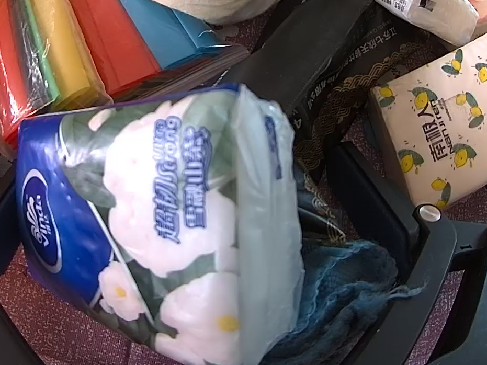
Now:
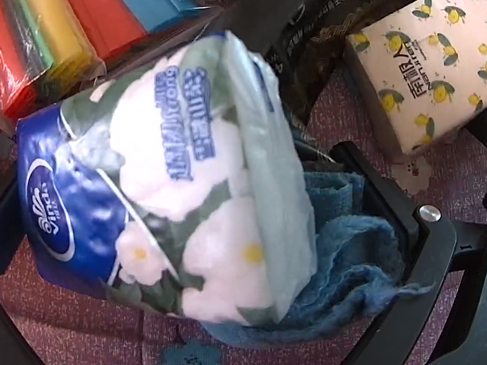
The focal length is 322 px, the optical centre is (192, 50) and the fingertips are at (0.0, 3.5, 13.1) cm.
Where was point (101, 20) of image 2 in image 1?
[114, 50]
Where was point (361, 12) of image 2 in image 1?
[388, 62]
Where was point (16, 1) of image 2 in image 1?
[26, 20]
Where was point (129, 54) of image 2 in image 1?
[140, 89]
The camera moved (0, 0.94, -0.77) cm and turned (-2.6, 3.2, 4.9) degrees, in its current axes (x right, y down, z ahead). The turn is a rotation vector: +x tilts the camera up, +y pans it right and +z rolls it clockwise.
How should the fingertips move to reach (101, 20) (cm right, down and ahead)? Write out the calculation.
Match in image 1: (114, 50)
Lens distortion: small
Corrected for the turn = (114, 50) rotated by (2.6, -3.2, -4.9) degrees = (94, 43)
Shift in y = 43 - 20 = 23 px
Pixels from centre = 43 - 50 = -7 px
Depth = (focal length · move down - pixels from centre · move ahead) / shift = (322 · 0.94 - (-7) · (-0.77)) / 23 = (302.68 - 5.39) / 23 = 297.29 / 23 = 12.9 cm
Right of the camera = (x - centre x) · depth / focal length = (101 - 192) · 12.9 / 322 = -3.6 cm
Down from the camera = (y - centre y) · depth / focal length = (20 - 50) · 12.9 / 322 = -1.2 cm
From the fingertips = (right, down, depth) - fingertips = (-3.6, -1.2, 12.9) - (0.0, 3.5, 13.1) = (-3.6, -4.7, -0.2) cm
Between the fingers? no
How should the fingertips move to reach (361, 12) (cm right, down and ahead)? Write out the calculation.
Match in image 1: (388, 62)
Lens distortion: too large to triangulate
Depth ≈ 12.3 cm
Right of the camera ≈ 7.2 cm
Down from the camera ≈ -1.6 cm
From the fingertips = (right, down, depth) - fingertips = (7.2, -1.6, 12.3) - (0.0, 3.5, 13.1) = (7.2, -5.1, -0.8) cm
Between the fingers? no
